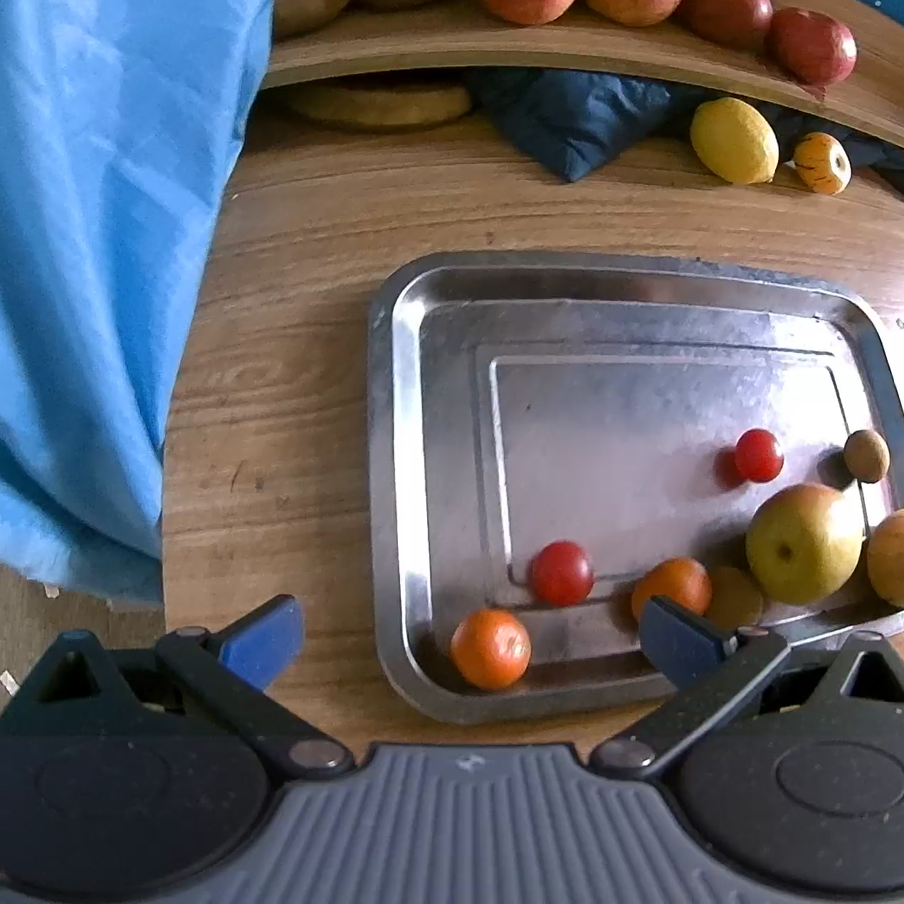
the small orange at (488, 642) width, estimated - 2.8 cm
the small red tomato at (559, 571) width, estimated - 2.4 cm
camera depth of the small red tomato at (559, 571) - 19.4 cm
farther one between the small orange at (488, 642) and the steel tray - the steel tray
